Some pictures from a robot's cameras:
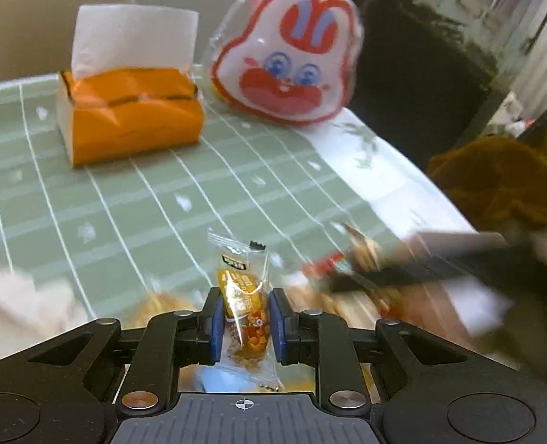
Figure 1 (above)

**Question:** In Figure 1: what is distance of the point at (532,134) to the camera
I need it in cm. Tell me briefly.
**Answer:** Maybe 160.0 centimetres.

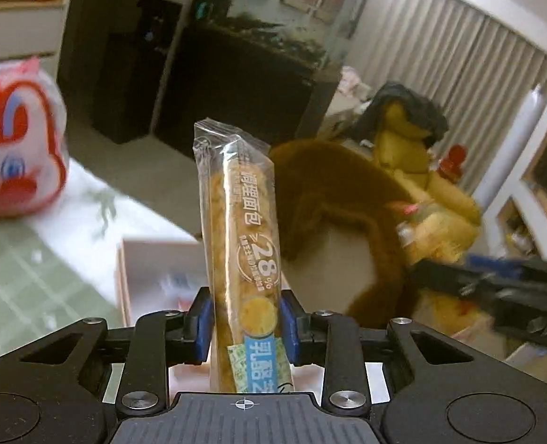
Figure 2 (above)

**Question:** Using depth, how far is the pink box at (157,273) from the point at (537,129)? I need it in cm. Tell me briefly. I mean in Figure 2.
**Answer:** That's roughly 435.5 centimetres.

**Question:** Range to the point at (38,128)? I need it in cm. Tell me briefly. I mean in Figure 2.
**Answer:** About 37.2 centimetres.

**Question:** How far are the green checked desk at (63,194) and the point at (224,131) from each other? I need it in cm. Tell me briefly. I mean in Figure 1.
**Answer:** Looks like 22.2 centimetres.

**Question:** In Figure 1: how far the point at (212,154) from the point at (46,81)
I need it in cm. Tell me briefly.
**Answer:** It comes to 23.0 centimetres.

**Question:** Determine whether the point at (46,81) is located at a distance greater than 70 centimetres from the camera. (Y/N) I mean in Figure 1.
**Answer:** N

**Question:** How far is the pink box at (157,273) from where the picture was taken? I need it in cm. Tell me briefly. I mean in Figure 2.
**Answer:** Roughly 41.5 centimetres from the viewpoint.

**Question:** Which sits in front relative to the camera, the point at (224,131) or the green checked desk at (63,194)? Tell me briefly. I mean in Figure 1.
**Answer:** That's the green checked desk at (63,194).

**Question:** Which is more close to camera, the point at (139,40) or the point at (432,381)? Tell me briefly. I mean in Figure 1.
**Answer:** The nearer one is the point at (432,381).

